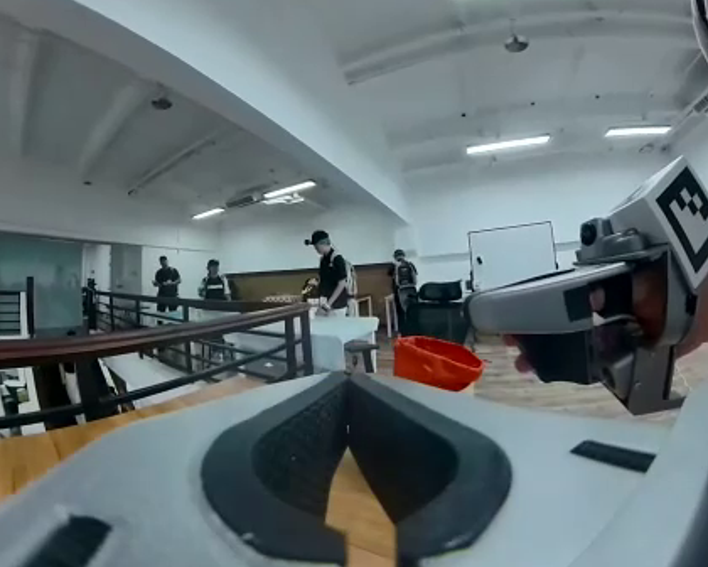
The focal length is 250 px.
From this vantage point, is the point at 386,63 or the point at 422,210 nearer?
the point at 386,63

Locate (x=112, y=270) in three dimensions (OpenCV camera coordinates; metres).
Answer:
(-5.931, -0.116, 4.824)

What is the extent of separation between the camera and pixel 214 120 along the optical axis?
9.860ft

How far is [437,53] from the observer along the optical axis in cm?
198.2

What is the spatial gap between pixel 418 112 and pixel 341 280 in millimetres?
2789

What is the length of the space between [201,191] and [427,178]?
536.1cm

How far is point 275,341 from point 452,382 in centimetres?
182.8

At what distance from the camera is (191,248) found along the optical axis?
615.1 centimetres

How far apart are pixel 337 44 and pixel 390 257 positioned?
406.2 centimetres

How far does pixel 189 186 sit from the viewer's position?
199.75 inches

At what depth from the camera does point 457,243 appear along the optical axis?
4809 millimetres

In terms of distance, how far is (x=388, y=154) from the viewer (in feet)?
12.938

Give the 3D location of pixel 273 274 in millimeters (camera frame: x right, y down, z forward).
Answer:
(-1926, -201, 5975)

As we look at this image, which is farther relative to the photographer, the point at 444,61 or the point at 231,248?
the point at 231,248

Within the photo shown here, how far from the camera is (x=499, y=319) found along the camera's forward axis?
0.138 meters

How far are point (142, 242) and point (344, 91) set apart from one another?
5.814 m

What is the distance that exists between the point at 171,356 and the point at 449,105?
529.3 centimetres

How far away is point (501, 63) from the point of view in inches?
86.09

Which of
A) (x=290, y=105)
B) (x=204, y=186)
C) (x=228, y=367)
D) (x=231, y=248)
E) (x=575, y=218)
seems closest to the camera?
(x=228, y=367)

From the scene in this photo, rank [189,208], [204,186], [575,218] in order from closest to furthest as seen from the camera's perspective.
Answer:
1. [575,218]
2. [204,186]
3. [189,208]

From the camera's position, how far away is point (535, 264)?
10.799ft

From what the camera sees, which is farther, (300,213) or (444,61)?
(300,213)

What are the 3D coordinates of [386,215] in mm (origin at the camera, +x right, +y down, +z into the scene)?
(560, -1143, 4162)
